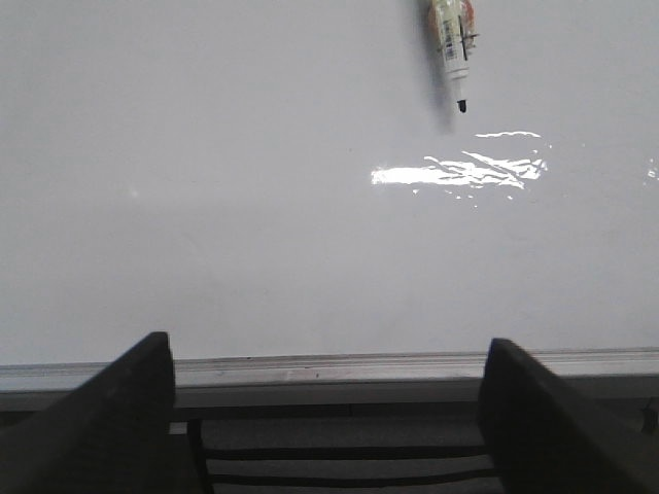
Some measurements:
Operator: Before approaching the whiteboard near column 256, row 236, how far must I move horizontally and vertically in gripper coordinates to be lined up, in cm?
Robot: To line the gripper up with the whiteboard near column 256, row 236 in its own frame, it should move 4.7 cm to the left and 5.6 cm down.
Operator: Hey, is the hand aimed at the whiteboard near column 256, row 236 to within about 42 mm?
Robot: No
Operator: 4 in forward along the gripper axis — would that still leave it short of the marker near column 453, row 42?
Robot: Yes
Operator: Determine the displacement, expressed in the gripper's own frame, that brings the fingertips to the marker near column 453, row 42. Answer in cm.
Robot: Measured from the fingertips in the gripper's frame, the marker near column 453, row 42 lies 8.1 cm to the right, 6.8 cm up and 24.0 cm forward.
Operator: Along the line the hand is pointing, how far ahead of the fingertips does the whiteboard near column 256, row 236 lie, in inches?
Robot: Moving straight along its axis, the tool tip reaches the level of the whiteboard near column 256, row 236 after 8.9 in.
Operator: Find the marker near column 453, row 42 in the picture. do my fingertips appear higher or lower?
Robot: The fingertips are lower in the picture.
